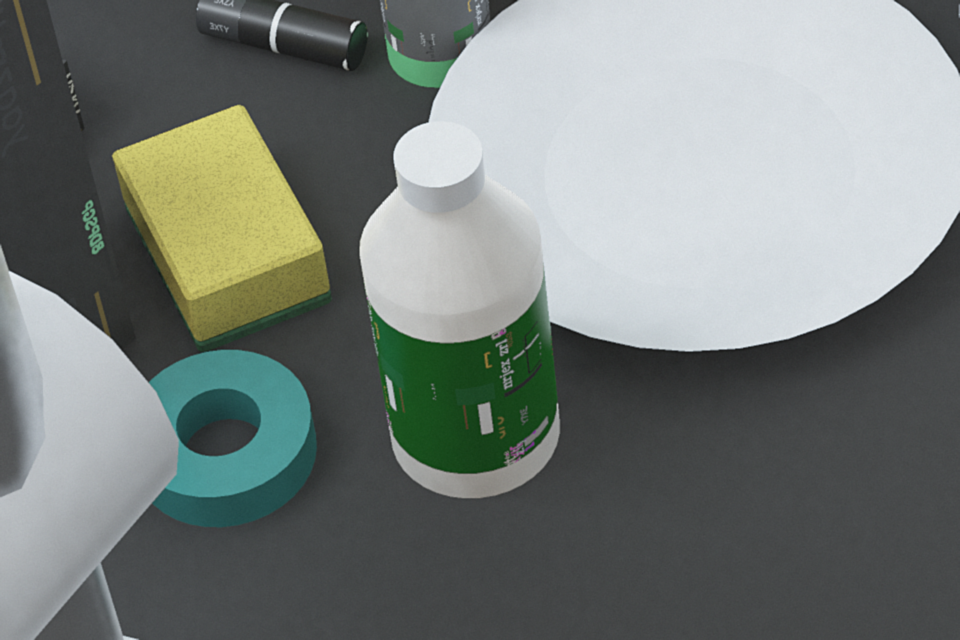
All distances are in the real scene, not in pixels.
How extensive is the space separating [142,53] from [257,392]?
21.0 centimetres

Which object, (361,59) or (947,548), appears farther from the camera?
(361,59)

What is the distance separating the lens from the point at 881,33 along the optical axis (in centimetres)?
125.3

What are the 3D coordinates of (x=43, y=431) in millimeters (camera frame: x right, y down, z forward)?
(-125, 32, 884)

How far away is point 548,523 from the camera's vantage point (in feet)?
3.722

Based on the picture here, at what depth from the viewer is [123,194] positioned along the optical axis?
1.237m

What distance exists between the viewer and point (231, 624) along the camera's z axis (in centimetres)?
111.8

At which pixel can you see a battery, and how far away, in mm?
(286, 30), 1282 mm

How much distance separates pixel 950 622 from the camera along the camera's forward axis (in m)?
1.093

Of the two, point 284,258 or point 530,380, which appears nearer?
point 530,380

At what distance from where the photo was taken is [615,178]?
1234 millimetres

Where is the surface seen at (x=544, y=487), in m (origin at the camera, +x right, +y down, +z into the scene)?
(0.024, 0.062, 1.145)

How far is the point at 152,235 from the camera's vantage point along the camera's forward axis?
47.17 inches

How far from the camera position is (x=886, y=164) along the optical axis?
4.006 feet

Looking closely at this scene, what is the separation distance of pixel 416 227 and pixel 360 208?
18.7cm

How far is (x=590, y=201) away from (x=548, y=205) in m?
0.017

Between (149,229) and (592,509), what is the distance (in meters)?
0.209

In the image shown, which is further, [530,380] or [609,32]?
[609,32]
